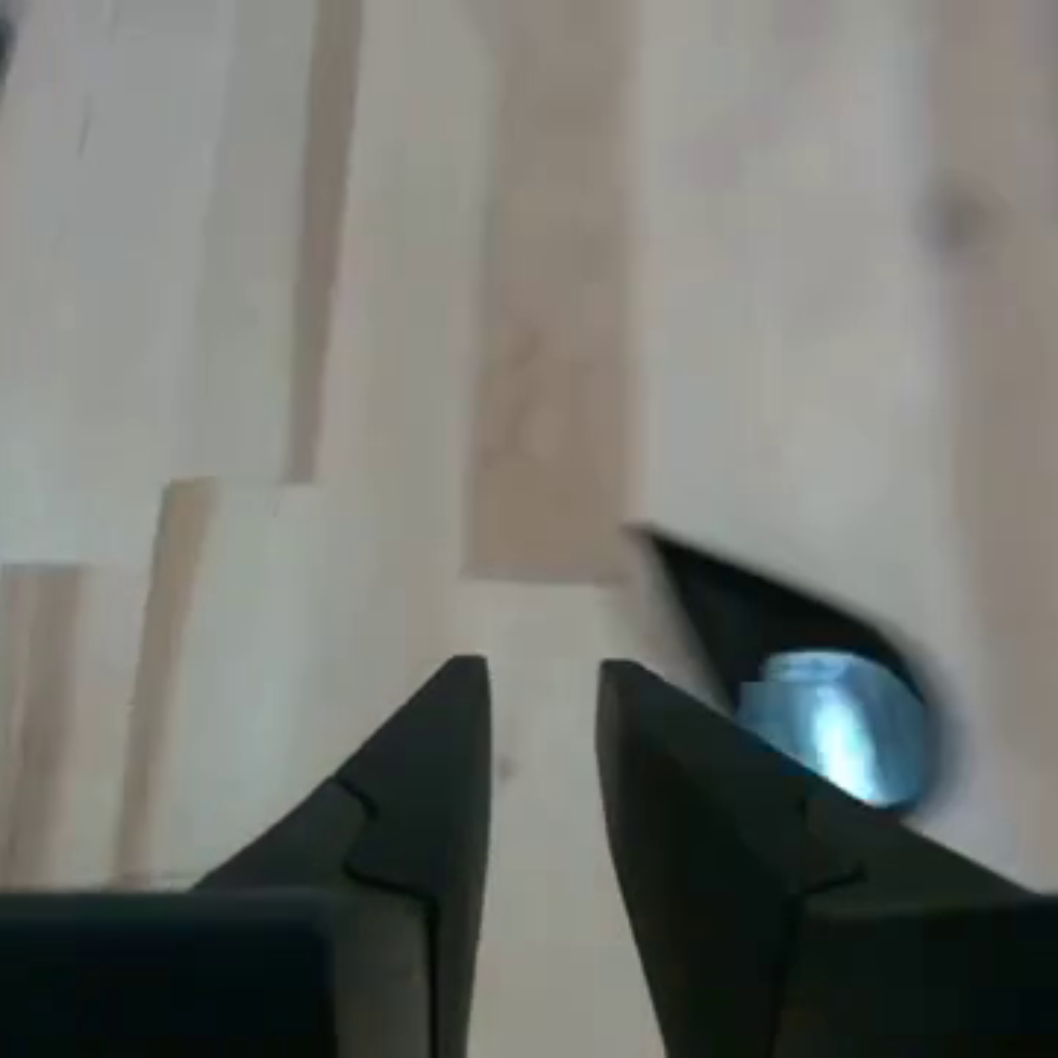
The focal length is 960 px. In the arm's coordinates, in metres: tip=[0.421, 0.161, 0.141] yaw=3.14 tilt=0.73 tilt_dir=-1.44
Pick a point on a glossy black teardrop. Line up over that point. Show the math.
Glossy black teardrop: at (806, 700)
Spot straight below the gripper: (558, 805)
Error right in the image ~ 0.065 m
Error up in the image ~ 0.026 m
Image right, in the arm's axes = (cos(yaw), sin(yaw)) = (cos(3.14), sin(3.14)) = (-1.000, 0.002)
Image up, in the arm's axes = (-sin(yaw), cos(yaw)) = (-0.002, -1.000)
Move = error right * image right + error up * image up = 0.065 * (-1.000, 0.002) + 0.026 * (-0.002, -1.000) = (-0.065, -0.026) m
New position = tip + move = (0.421, 0.161) + (-0.065, -0.026) = (0.356, 0.135) m
Length of the move = sqrt((-0.065)**2 + (-0.026)**2) = 0.070 m
Lined up before moving (within 0.02 m)? 0.070 >= 0.02, so no
